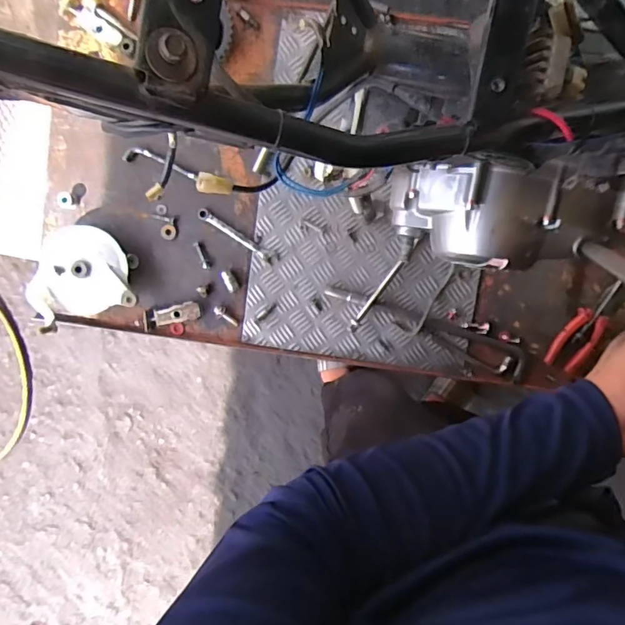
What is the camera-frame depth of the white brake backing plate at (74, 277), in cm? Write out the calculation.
Edge pixels: (25, 290), (128, 261)
Actual size across the view ≈ 18.7 cm
Apparent size = √((128 − 25)² + (290 − 261)²) = 107 px
Focal length ≈ 490 px
Distance from the camera = focal length × actual size / apparent size = 490 × 18.7 / 107 = 85.6 cm
